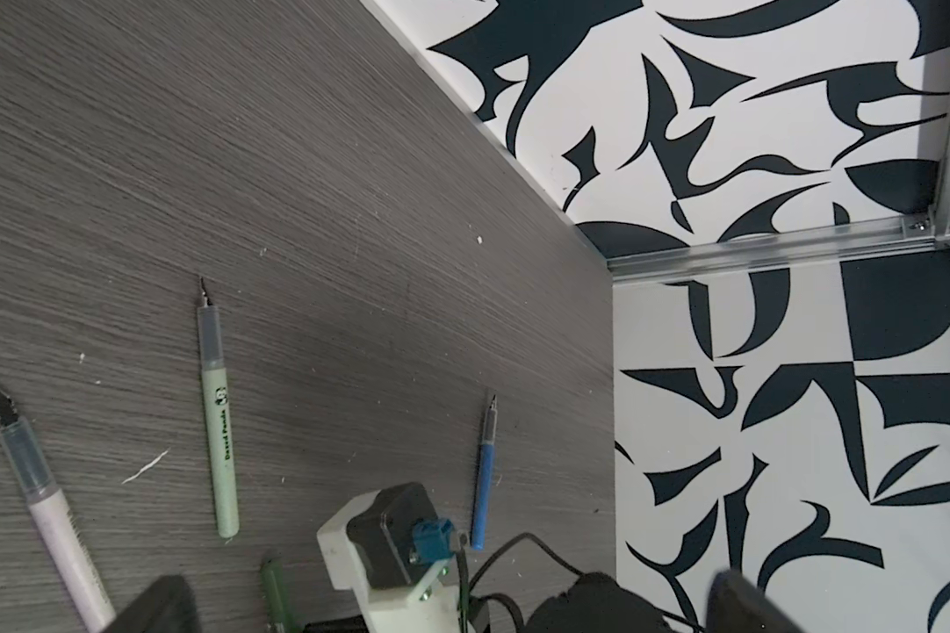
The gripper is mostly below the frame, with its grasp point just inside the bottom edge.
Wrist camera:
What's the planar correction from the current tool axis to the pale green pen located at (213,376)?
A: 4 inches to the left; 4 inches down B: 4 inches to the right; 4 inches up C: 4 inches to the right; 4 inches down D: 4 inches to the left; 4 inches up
A: 4 inches to the left; 4 inches down
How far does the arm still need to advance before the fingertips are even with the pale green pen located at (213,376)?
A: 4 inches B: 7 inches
B: 7 inches
